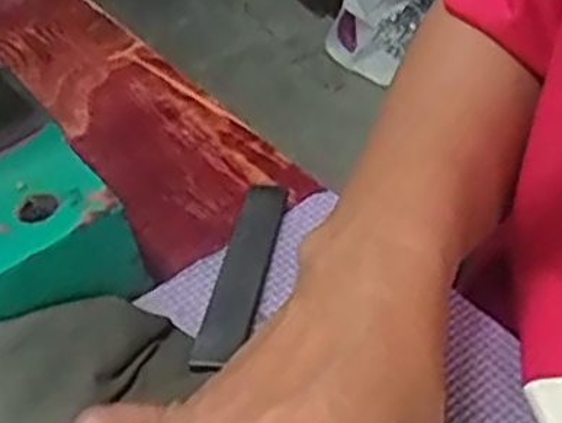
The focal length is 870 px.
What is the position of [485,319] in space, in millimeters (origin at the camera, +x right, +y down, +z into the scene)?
(77, 41, 324)

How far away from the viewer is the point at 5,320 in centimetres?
31.5

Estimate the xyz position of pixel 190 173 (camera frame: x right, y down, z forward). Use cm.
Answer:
(-4.2, -1.8, 41.6)

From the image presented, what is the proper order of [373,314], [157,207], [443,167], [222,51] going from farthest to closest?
[222,51] → [157,207] → [443,167] → [373,314]

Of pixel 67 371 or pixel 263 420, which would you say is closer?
pixel 263 420

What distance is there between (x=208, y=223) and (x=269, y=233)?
4.0cm

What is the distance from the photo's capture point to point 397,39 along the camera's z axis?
1.73 m

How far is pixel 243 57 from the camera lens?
1802mm

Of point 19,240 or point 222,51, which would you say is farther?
point 222,51

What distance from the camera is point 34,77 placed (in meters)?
0.49

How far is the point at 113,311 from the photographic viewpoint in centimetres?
32.6

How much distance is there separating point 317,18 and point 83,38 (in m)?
1.28

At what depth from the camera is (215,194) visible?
0.41 m

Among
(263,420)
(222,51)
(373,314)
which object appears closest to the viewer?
(263,420)

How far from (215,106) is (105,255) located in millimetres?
140

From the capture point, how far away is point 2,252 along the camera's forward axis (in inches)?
12.45

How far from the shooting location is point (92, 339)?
31.8 centimetres

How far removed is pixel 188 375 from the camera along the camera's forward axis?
0.32 metres

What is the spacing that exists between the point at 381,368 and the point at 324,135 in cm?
148.6

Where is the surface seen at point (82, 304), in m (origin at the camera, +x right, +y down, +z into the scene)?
(-0.072, 0.034, 0.323)

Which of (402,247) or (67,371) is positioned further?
(67,371)

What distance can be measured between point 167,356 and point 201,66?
4.963 feet

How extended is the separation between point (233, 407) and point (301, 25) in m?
1.58
